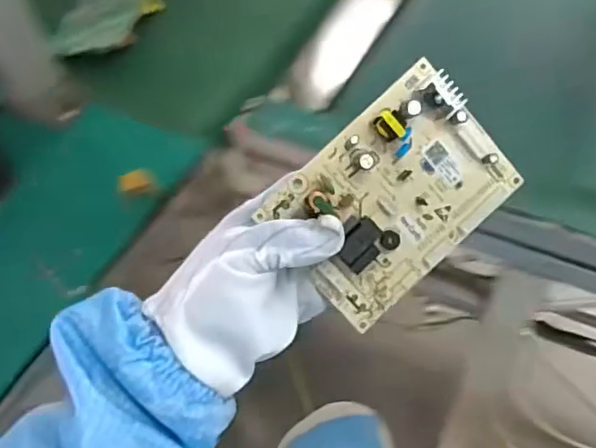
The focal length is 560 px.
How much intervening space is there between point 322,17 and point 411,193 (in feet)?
1.316

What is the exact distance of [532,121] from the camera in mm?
648

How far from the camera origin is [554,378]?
41.67 inches

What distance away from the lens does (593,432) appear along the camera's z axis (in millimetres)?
1006

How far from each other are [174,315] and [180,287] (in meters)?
0.015

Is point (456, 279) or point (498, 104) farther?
point (498, 104)

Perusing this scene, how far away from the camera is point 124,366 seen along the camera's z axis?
0.937ft

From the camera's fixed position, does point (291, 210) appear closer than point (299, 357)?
Yes

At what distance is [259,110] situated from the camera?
0.499m

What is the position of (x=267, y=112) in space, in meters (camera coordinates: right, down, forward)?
(-0.026, -0.099, 0.500)

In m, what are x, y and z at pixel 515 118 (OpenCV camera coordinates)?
(0.259, -0.125, 0.652)

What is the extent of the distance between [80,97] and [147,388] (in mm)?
367

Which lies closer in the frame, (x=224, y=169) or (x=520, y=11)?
(x=224, y=169)

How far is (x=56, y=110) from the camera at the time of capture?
546 millimetres

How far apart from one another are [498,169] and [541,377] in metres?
0.867

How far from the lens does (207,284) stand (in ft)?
0.977

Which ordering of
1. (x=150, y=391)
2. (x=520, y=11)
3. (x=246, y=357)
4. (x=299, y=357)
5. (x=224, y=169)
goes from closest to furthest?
(x=150, y=391), (x=246, y=357), (x=224, y=169), (x=520, y=11), (x=299, y=357)

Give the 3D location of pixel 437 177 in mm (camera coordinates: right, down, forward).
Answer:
(85, -28, 340)

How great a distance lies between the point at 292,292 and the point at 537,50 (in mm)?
448

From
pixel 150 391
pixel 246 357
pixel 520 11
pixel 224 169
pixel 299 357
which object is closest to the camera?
pixel 150 391

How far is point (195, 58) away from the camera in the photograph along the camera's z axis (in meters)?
0.596

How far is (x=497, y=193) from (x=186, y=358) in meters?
0.208

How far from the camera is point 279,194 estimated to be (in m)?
0.336
